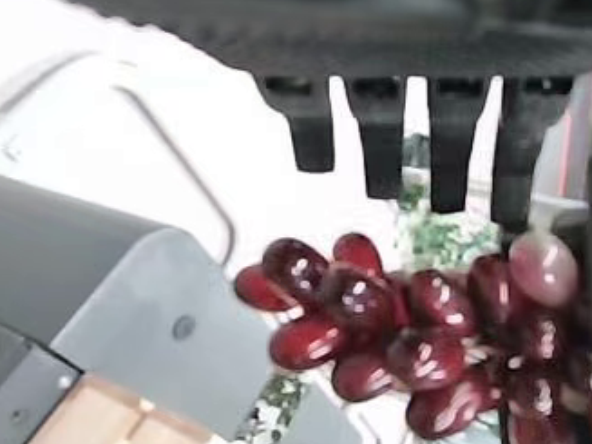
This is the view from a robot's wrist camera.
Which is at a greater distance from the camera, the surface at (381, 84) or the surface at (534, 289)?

the surface at (534, 289)

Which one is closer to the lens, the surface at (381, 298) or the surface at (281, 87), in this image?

the surface at (281, 87)

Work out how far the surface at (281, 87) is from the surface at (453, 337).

9.6 centimetres

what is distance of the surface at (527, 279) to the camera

15.2 centimetres

